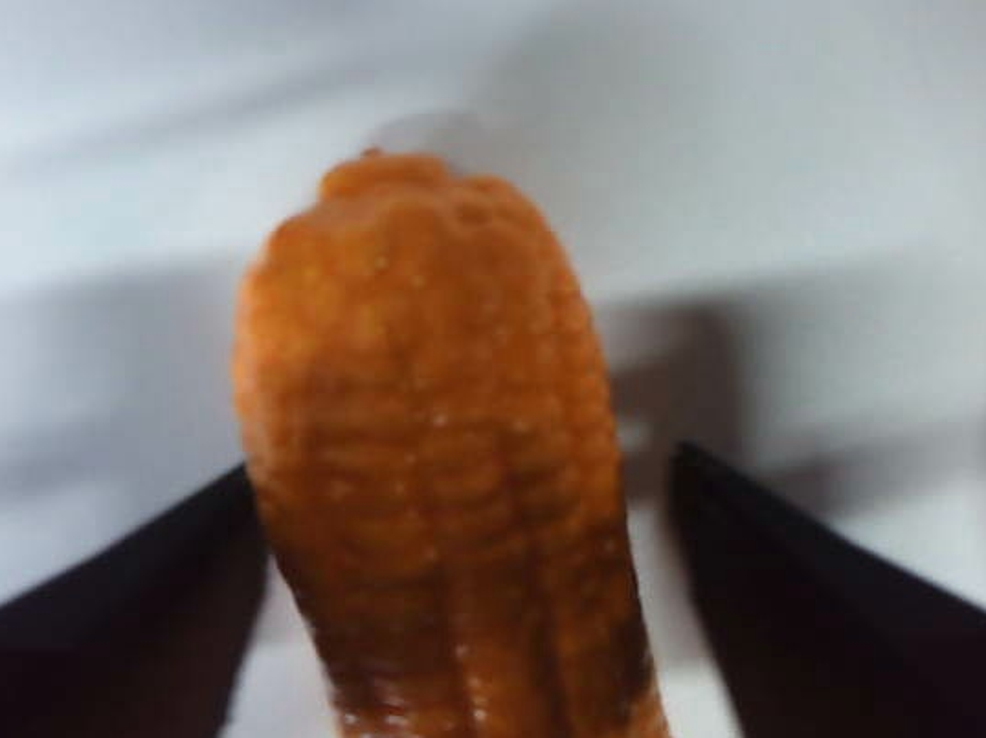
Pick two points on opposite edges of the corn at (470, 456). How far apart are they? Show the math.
Real span ≈ 4.6 cm
Edges: (258, 493), (616, 431)
Apparent span = √((616 − 258)² + (493 − 431)²) = 363 px
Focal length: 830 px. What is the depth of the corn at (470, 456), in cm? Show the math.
Distance from the camera = focal length × real span ÷ apparent span = 830 × 4.6 ÷ 363 = 10.5 cm
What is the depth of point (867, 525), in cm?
14.9
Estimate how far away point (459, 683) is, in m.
0.101
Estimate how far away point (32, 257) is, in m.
0.149
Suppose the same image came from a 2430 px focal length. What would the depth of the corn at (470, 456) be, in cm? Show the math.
Distance from the camera = focal length × real span ÷ apparent span = 2430 × 4.6 ÷ 363 = 30.8 cm
